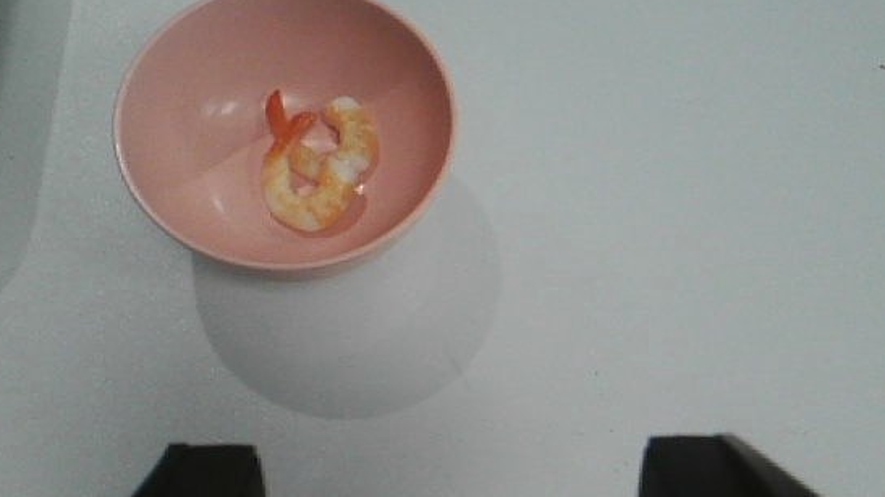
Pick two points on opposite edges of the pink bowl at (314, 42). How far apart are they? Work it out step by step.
Real span: about 13.2 cm
Opposite edges: (123, 85), (446, 165)
Span in pixels = sqrt((446 - 123)^2 + (165 - 85)^2) = 333 px
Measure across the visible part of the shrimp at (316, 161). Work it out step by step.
Real span: about 4.8 cm
Opposite edges: (266, 160), (372, 163)
Span in pixels = sqrt((372 - 266)^2 + (163 - 160)^2) = 106 px
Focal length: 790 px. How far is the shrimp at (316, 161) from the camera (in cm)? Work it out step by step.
Depth = focal length * real span / span in pixels = 790 * 4.8 / 106 = 35.8 cm
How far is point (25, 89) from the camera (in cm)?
38.2
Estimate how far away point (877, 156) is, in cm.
40.2
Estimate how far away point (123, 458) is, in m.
0.322
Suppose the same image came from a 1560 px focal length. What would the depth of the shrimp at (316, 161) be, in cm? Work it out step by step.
Depth = focal length * real span / span in pixels = 1560 * 4.8 / 106 = 70.6 cm
